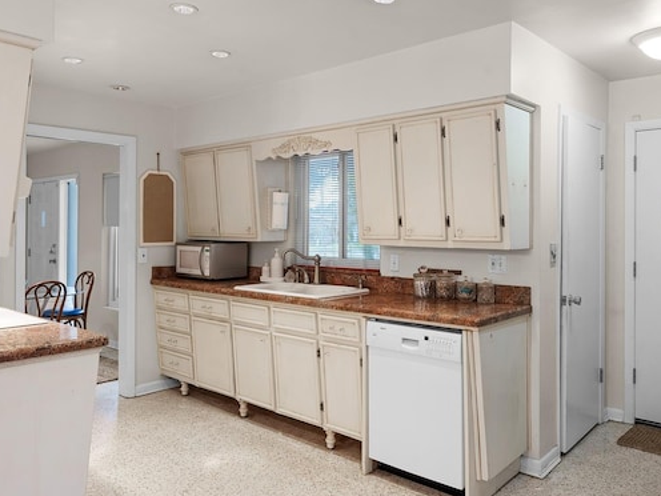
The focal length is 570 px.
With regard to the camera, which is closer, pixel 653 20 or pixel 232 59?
pixel 653 20

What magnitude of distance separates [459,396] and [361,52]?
2.04 m

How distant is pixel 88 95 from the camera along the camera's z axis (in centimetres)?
449

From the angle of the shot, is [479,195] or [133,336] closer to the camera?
[479,195]

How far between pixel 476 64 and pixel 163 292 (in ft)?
10.2

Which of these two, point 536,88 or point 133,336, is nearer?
point 536,88

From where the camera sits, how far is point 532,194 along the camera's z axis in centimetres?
322

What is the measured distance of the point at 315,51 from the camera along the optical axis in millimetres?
3399

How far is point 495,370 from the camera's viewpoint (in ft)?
9.48

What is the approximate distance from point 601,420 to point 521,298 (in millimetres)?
1448

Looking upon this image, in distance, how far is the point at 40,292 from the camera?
286 inches

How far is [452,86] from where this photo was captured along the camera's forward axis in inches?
124

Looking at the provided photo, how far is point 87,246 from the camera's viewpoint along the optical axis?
6868 mm

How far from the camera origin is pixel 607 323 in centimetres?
407

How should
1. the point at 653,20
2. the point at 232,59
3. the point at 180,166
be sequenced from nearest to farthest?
the point at 653,20 < the point at 232,59 < the point at 180,166

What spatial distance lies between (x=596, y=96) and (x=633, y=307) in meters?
1.47

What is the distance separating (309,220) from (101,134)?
1.80 meters

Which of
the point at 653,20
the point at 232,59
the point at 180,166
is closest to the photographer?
the point at 653,20

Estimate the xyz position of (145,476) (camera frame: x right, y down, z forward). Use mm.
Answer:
(-1007, 1247, 3168)

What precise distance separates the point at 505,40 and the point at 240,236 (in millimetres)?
2546

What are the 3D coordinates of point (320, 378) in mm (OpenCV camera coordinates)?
(-61, 795, 3530)

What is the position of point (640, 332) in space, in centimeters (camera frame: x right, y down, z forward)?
(214, 58, 395)

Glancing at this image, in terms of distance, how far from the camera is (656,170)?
3.86m
